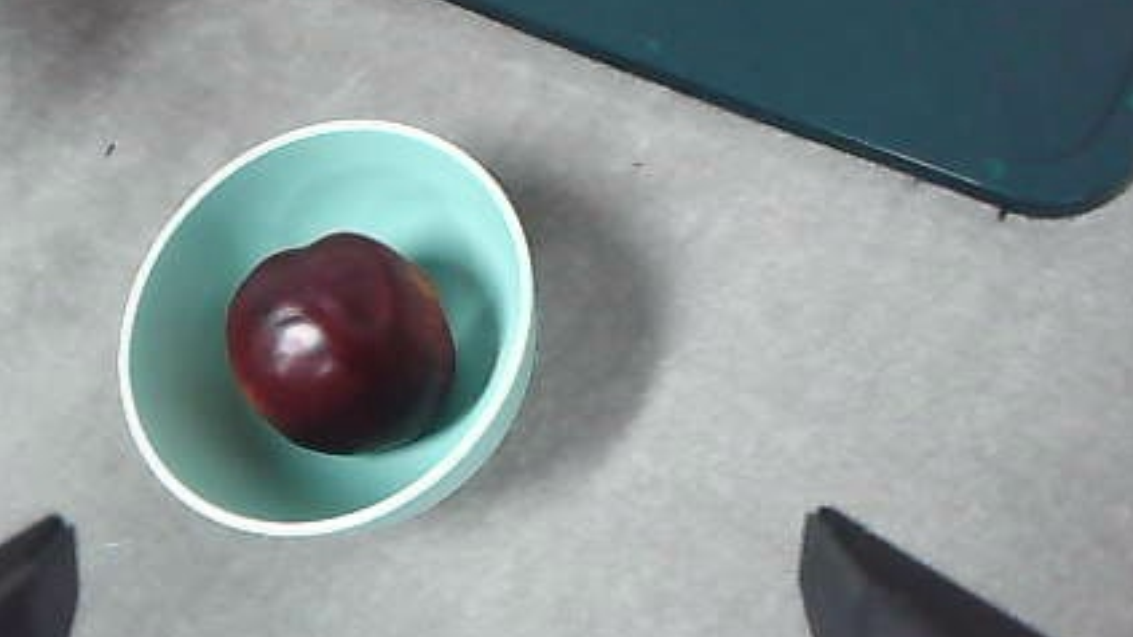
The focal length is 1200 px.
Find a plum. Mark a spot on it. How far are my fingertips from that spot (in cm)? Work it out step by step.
Where the fingertips would meet: pixel (448, 551), depth ≈ 12.3 cm
Plum: pixel (338, 325), depth ≈ 31.1 cm
Forward = object depth - fingertip depth = 31.1 - 12.3 = 18.8 cm
Right of the fingertips ≈ -2.7 cm
Down from the fingertips ≈ -1.3 cm
Total distance = √(forward² + right² + down²) = √(18.8² + (-2.7)² + (-1.3)²) = 19.0 cm
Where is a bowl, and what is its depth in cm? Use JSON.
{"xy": [392, 183], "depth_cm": 36.5}
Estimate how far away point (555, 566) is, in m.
0.332
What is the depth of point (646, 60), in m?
0.380
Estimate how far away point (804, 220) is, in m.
0.350
